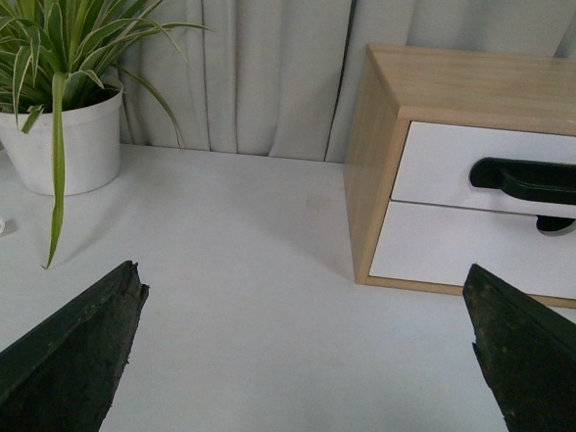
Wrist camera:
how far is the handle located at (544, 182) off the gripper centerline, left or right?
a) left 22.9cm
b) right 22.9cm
b
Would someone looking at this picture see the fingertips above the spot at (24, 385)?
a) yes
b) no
a
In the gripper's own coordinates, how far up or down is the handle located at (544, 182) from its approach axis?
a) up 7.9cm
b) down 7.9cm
b
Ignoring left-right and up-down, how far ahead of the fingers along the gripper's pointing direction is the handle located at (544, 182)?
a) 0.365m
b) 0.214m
b
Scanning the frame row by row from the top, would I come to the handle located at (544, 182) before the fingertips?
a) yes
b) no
a
